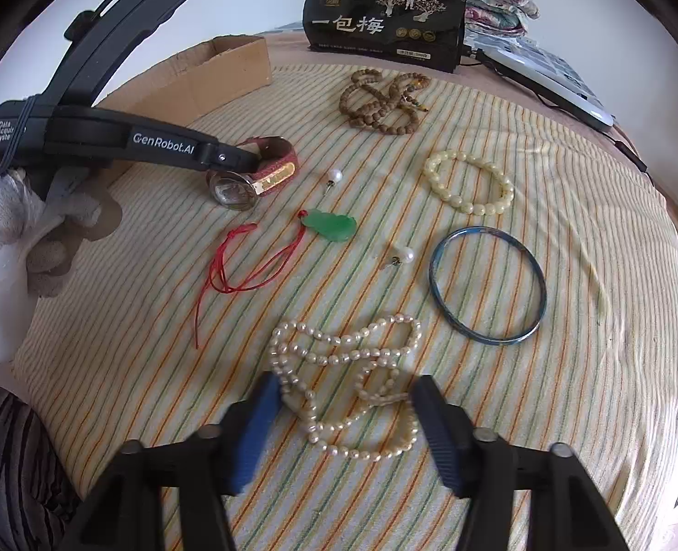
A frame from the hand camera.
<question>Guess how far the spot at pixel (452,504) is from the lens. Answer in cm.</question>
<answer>8.1 cm</answer>
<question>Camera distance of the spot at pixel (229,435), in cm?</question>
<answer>6.9 cm</answer>
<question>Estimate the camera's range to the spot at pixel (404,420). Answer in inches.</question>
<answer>4.1 in</answer>
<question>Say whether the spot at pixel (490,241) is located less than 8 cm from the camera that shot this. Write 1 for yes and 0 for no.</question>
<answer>0</answer>
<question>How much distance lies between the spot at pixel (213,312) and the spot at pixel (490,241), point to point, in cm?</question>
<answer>15.5 cm</answer>
